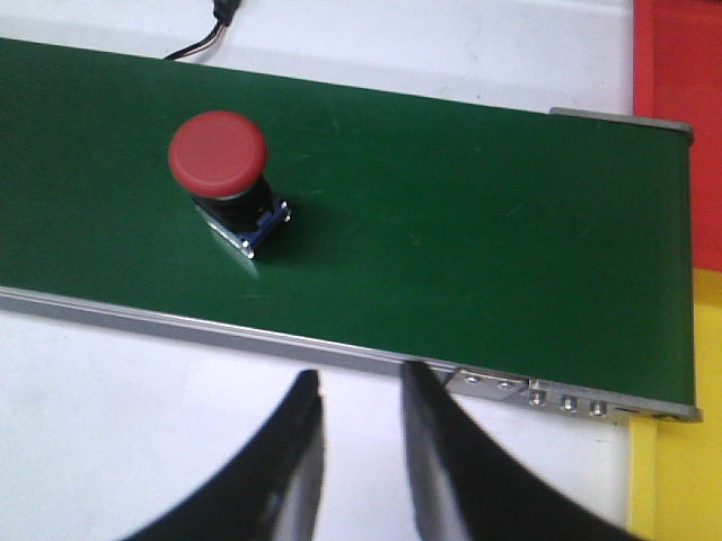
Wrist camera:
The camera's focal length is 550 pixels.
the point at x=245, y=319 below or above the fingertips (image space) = Above.
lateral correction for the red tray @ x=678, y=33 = Right.
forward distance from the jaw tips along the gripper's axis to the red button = 10.8 centimetres.
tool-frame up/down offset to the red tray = 8.1 centimetres up.
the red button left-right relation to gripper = Left.
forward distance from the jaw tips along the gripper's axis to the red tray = 34.6 centimetres.
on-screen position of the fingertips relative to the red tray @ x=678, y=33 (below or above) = Below.
